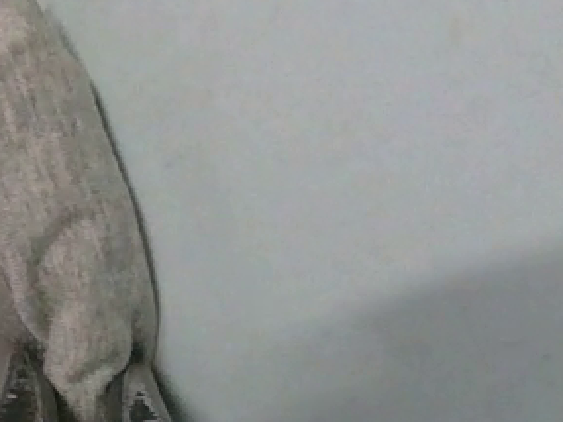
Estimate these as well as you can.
[INFO] the surface at [454, 283] camera distance: 100 millimetres.
[INFO] the surface at [165, 209] depth: 136 millimetres.
[INFO] the surface at [261, 59] distance from lens: 113 millimetres.
[INFO] the surface at [85, 187] range from camera: 132 millimetres.
[INFO] lens-to-surface at [538, 263] distance: 92 millimetres.
[INFO] depth order the surface at [509, 191] vs the surface at [102, 91] - farther: The surface at [102, 91].
